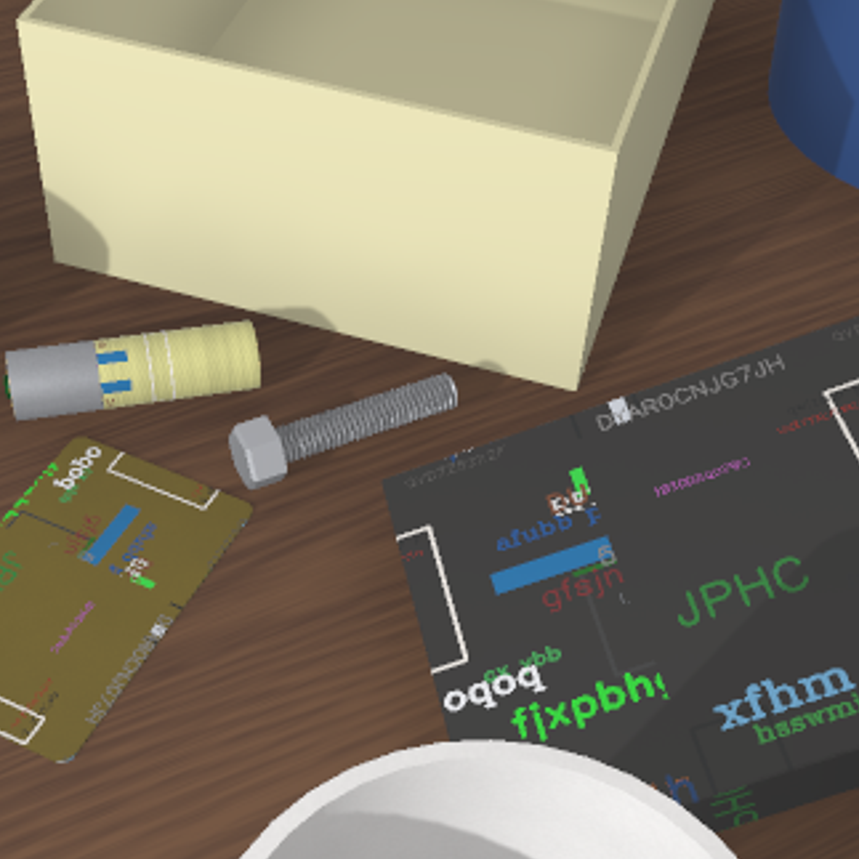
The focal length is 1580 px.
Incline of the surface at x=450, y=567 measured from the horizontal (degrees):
18
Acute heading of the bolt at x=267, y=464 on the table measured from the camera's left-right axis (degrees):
27
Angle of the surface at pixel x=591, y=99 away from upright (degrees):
90
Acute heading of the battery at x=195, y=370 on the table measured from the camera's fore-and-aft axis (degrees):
73
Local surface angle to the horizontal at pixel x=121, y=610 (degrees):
0
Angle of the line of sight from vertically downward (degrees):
44
